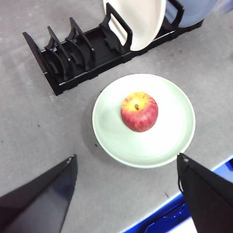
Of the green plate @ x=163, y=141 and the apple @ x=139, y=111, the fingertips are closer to the apple.
